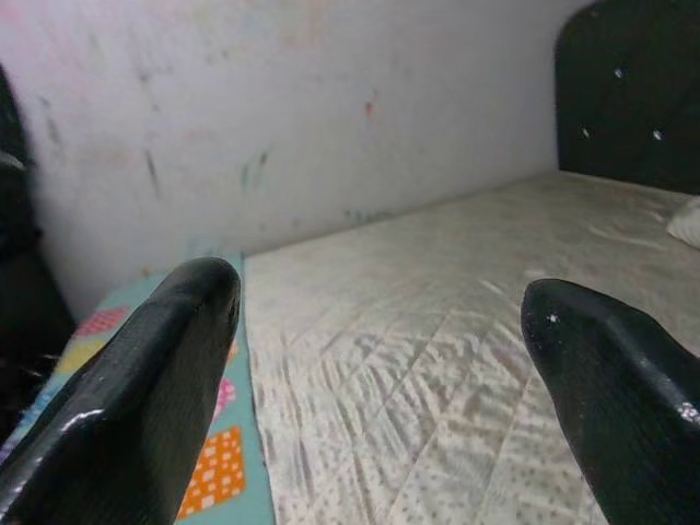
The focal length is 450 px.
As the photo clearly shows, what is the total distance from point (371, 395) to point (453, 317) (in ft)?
0.836

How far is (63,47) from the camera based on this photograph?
3.942 feet

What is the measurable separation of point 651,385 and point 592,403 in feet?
0.048

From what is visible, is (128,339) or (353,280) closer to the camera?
(128,339)

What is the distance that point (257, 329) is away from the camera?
3.228 ft

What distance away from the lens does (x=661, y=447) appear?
0.061 m

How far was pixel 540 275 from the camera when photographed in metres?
0.964

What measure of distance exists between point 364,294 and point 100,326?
2.261 ft

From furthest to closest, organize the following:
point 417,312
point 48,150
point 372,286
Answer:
point 48,150, point 372,286, point 417,312

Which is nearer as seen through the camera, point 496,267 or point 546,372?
point 546,372

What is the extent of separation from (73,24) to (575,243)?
4.664 ft

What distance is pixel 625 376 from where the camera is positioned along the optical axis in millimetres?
67

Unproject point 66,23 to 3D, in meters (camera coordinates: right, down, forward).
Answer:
(-0.767, -0.632, 1.187)

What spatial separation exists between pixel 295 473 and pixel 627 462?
1.959ft

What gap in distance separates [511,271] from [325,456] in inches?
24.00

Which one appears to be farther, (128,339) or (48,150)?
(48,150)

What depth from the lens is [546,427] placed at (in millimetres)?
582

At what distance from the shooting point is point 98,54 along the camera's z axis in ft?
4.021

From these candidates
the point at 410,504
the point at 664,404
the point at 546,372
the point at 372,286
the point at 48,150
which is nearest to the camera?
the point at 664,404

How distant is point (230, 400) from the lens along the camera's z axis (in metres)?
0.765

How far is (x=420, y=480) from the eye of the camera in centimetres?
54.7

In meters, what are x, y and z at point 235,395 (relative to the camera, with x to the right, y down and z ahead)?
(-0.206, 0.235, 0.776)

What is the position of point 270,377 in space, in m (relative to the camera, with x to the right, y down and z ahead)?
(-0.151, 0.213, 0.808)
